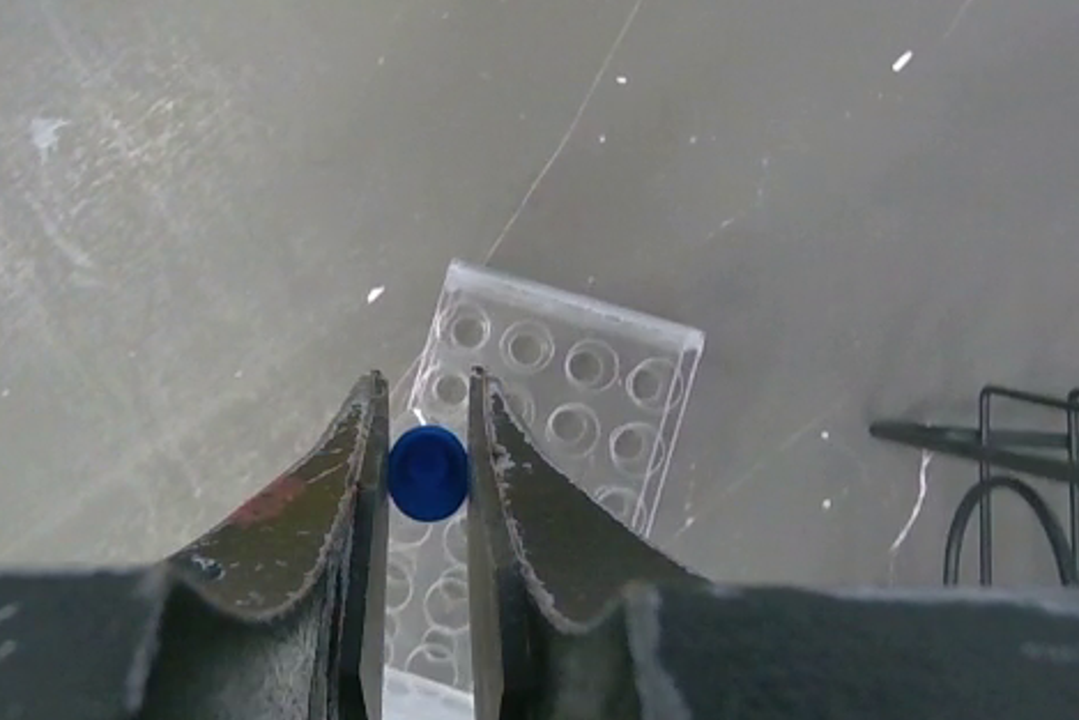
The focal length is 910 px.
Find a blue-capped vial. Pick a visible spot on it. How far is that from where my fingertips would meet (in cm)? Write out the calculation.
Where the fingertips would meet: pixel (435, 397), depth ≈ 14.9 cm
Blue-capped vial: pixel (429, 472), depth ≈ 12.9 cm
Forward = object depth - fingertip depth = 12.9 - 14.9 = -2.0 cm
Right of the fingertips ≈ 0.0 cm
Down from the fingertips ≈ 0.8 cm
Distance = √(forward² + right² + down²) = √((-2.0)² + 0.0² + 0.8²) = 2.2 cm
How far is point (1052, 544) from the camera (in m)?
0.27
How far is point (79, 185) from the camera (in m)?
0.31
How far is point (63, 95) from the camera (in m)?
0.31
